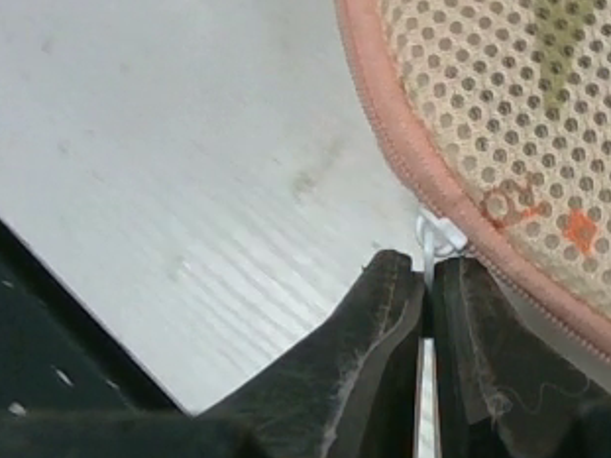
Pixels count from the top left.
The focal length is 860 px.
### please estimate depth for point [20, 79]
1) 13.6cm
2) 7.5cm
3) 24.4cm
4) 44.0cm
3)

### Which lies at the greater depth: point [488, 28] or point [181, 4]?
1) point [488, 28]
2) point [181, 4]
2)

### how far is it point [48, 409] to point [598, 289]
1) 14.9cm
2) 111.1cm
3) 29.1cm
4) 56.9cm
1)

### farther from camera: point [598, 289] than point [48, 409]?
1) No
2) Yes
1)

